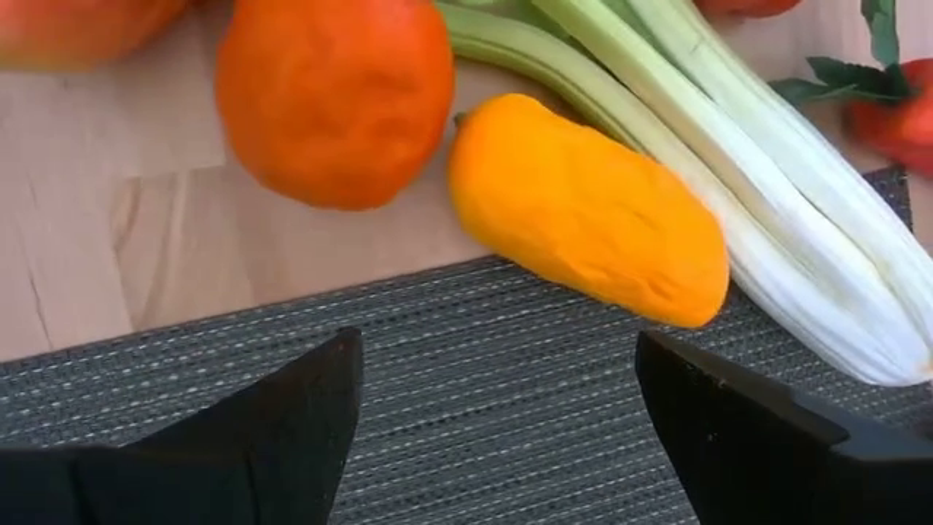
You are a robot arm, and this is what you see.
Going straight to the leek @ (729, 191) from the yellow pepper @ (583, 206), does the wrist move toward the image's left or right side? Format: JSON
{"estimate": "right"}
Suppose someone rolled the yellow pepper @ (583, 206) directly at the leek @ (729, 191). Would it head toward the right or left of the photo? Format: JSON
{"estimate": "right"}
